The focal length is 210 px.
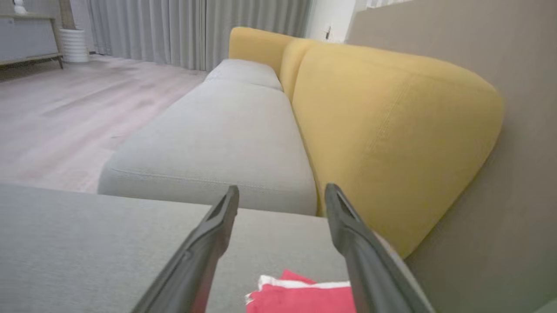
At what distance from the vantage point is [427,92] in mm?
394

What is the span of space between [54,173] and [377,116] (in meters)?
1.265

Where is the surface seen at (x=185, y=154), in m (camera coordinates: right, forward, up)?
(-0.239, 0.549, 0.050)

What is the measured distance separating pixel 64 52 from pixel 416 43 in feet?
10.993

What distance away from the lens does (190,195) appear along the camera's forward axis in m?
0.505

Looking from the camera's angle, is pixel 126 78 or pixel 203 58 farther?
pixel 203 58

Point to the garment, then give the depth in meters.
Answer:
(300, 298), 0.228 meters

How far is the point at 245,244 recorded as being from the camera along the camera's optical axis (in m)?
0.333

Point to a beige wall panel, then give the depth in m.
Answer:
(500, 217), 0.443 m

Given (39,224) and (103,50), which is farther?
(103,50)

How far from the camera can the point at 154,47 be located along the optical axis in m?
3.029

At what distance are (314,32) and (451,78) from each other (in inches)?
96.35

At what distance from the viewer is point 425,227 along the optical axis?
567 millimetres

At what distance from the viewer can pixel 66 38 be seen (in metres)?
2.182

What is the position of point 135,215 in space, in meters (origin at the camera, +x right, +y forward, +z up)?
(-0.233, 0.345, -0.067)

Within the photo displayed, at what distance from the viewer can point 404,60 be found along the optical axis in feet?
1.464

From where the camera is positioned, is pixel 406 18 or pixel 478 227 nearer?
pixel 478 227

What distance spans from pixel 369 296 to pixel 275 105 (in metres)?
1.057

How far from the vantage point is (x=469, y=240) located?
0.502m
